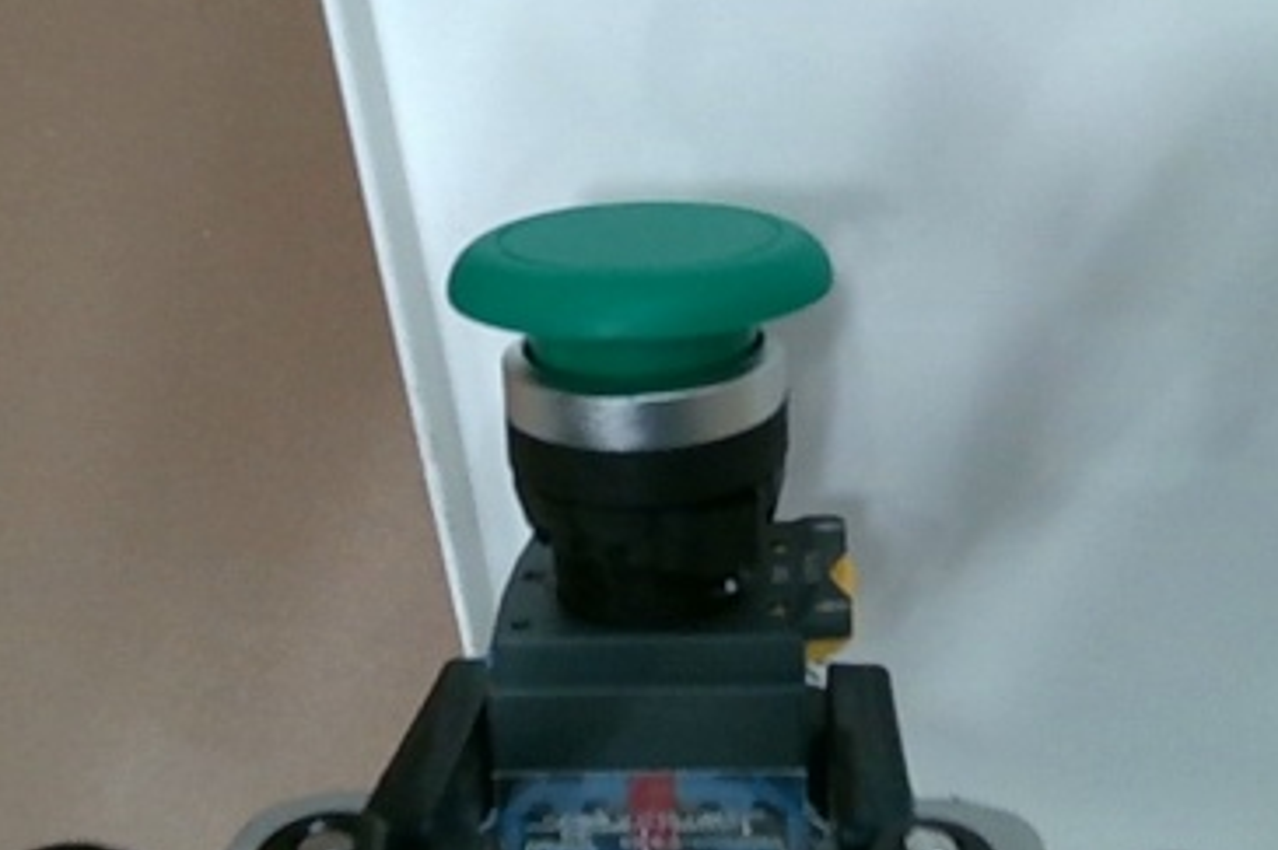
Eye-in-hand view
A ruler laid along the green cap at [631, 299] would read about 4cm.
